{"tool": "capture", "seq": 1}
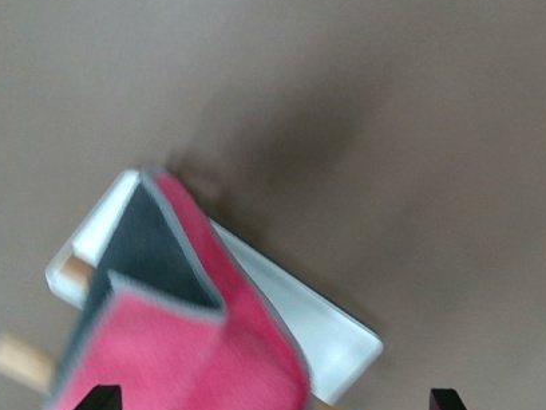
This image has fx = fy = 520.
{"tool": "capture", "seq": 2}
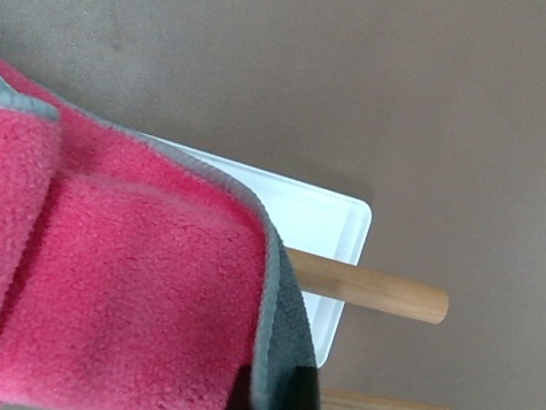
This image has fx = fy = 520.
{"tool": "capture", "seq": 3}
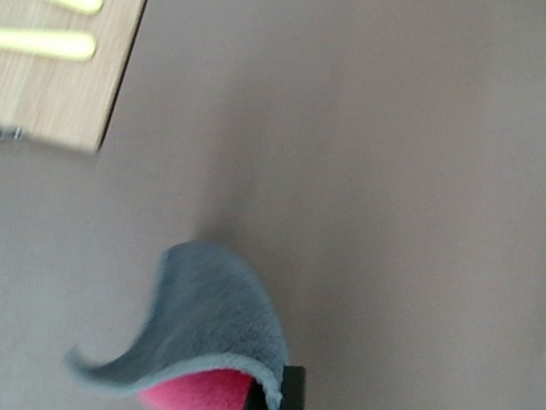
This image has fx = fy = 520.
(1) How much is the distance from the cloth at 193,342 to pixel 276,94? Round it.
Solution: 42 centimetres.
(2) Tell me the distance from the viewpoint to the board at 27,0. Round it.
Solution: 50 centimetres.
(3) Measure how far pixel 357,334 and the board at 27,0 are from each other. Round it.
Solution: 46 centimetres.
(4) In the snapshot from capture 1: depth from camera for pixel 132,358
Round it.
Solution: 25 centimetres.
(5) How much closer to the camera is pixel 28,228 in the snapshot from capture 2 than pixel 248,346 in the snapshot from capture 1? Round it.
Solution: 15 centimetres.
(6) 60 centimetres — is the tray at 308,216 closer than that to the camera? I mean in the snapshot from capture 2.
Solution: Yes.
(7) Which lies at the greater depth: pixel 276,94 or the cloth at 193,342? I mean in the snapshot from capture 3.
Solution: Pixel 276,94.
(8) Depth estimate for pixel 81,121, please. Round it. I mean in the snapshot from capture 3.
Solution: 49 centimetres.
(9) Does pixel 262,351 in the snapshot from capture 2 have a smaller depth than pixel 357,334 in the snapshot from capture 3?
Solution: Yes.
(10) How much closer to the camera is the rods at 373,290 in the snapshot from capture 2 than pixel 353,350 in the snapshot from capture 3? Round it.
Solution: 33 centimetres.
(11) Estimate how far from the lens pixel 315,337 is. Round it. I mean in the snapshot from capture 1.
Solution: 41 centimetres.
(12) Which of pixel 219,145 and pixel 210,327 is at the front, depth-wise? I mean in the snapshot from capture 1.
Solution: Pixel 210,327.
